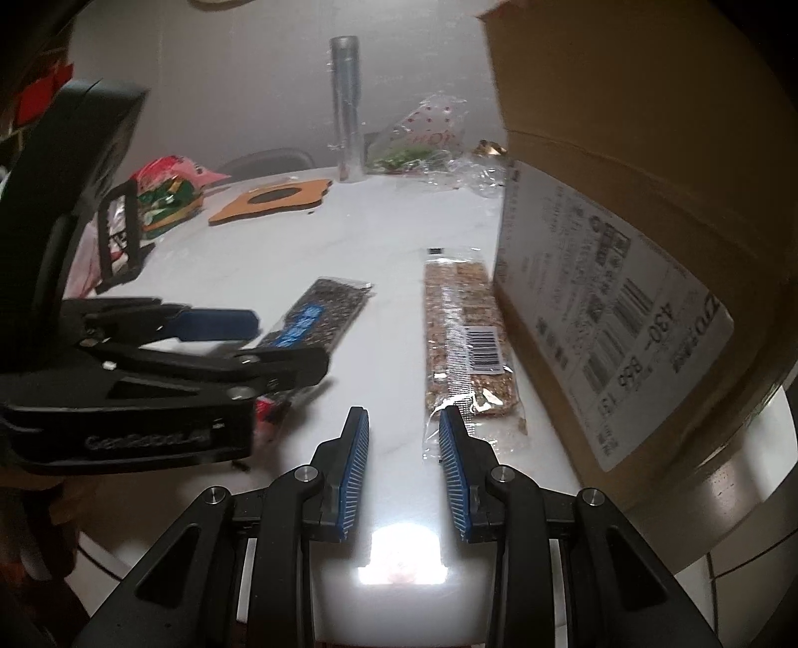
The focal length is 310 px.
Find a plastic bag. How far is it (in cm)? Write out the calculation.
Location: (469, 365)
Endpoints: (427, 354), (511, 354)
Apparent size = 511 - 427 = 84 px
Actual size ≈ 4.3 cm
Distance = focal length · actual size / apparent size = 310 · 4.3 / 84 = 15.9 cm
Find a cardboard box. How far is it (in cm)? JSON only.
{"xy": [647, 289], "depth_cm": 6.4}
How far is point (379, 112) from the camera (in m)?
0.906
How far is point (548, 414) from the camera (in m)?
0.131
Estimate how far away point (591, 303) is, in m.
0.091
